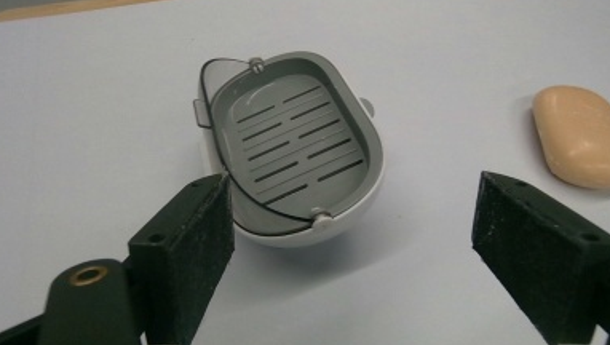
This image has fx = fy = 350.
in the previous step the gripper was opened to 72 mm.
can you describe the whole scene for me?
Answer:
we're looking down at a pale, mostly empty tabletop from behind two dark gripper jaws. a rounded grey and white container with slots in its base and a wire handle is near the middle, and a smooth tan bar is partly cut off at the right edge. a strip of something brownish shows along the top left.
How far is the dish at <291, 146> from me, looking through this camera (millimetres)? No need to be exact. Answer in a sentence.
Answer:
It's roughly 199 millimeters from the lens.
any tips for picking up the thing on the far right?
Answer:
grip it gently from the sides, since it looks like a smooth bar of soap that could slip.
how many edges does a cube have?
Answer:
a cube has 12 edges.
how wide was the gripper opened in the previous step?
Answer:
72 mm
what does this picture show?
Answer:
a grey and white slotted container with a thin wire handle sits on a pale table, with a tan soap-like bar off to the right and dark gripper jaws in front.
